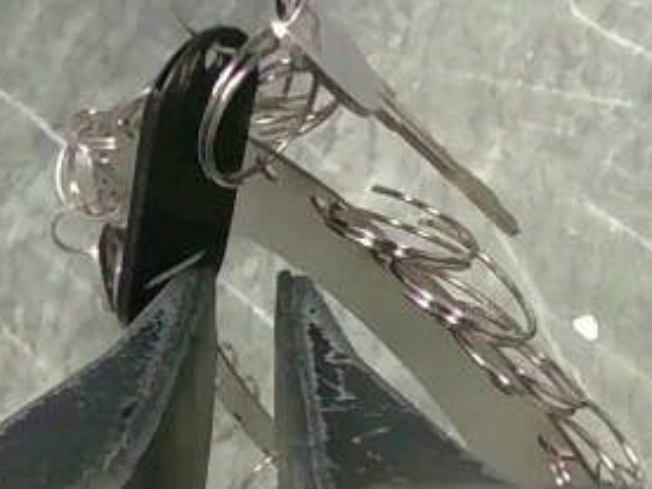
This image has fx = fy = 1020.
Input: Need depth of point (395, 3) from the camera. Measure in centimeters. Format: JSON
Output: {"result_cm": 50.3}
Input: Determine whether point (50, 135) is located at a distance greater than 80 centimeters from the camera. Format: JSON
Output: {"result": false}
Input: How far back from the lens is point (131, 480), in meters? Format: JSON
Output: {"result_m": 0.077}
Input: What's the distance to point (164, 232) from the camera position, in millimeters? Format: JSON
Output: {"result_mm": 138}
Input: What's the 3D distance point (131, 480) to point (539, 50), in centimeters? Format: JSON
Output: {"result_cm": 43.2}
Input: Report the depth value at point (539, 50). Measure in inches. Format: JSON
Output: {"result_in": 18.8}
